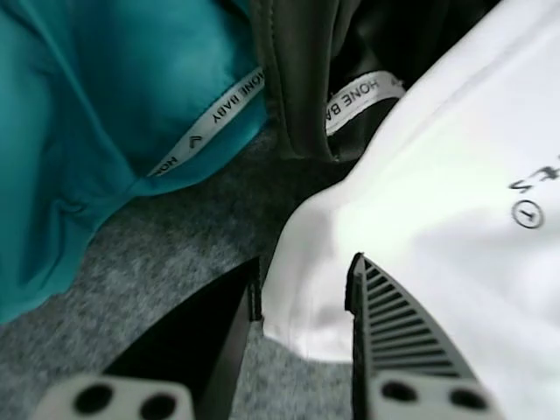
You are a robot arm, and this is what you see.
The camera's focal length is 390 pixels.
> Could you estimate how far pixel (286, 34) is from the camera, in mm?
It's about 110 millimeters away.
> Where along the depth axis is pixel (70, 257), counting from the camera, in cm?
12.8 centimeters or so.
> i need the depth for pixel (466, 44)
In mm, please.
Roughly 105 millimeters.
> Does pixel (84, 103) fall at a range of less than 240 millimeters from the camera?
yes
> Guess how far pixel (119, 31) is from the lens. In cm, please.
That's 14.5 centimeters.
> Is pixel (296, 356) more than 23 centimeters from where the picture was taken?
no
